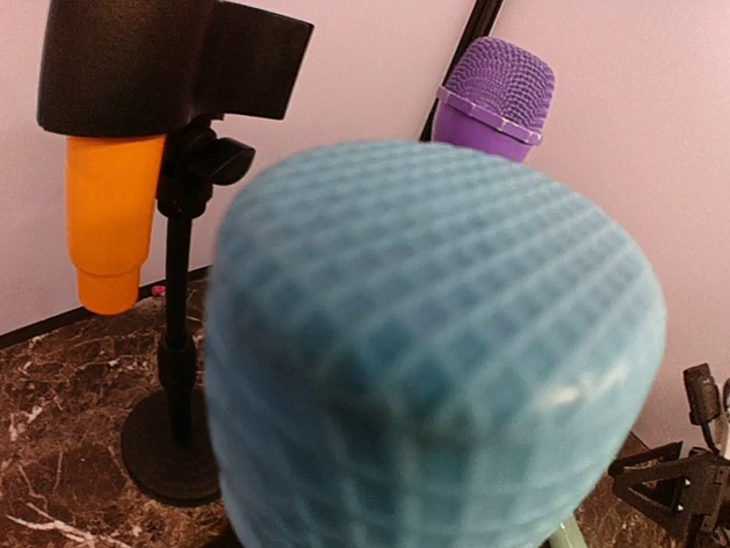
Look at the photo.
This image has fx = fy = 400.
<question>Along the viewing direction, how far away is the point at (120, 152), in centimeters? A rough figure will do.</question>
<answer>9 centimeters.</answer>
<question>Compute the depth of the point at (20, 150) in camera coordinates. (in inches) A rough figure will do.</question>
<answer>9 inches.</answer>
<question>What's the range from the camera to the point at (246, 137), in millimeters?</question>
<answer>404 millimeters.</answer>
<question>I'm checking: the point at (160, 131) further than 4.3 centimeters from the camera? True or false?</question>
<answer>True.</answer>
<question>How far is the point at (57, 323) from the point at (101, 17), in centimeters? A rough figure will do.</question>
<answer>40 centimeters.</answer>
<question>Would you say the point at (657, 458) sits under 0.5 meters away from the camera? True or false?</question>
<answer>True.</answer>
